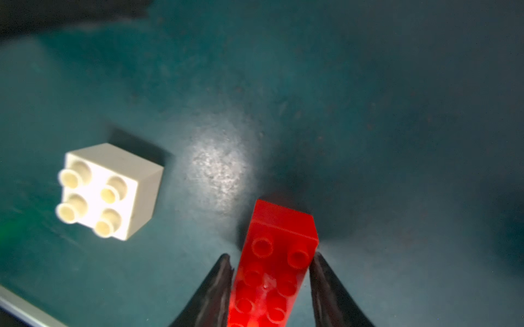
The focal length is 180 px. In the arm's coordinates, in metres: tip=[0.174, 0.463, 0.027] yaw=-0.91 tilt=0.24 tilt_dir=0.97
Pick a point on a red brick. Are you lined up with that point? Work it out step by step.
Red brick: at (280, 226)
Going straight down, the gripper lands at: (266, 265)
Error right in the picture ≈ 0.006 m
Error up in the picture ≈ 0.027 m
Picture right, in the arm's axes = (cos(yaw), sin(yaw)) = (cos(-0.91), sin(-0.91)) = (0.614, -0.790)
Picture up, in the arm's axes = (-sin(yaw), cos(yaw)) = (0.790, 0.614)
Move = error right · picture right + error up · picture up = 0.006 · (0.614, -0.790) + 0.027 · (0.790, 0.614) = (0.025, 0.012) m
Goal = tip + move = (0.174, 0.463) + (0.025, 0.012) = (0.199, 0.475) m
Distance to move = √(0.025² + 0.012²) = 0.028 m
Lined up (within 0.02 m)? 0.028 ≥ 0.02, so no
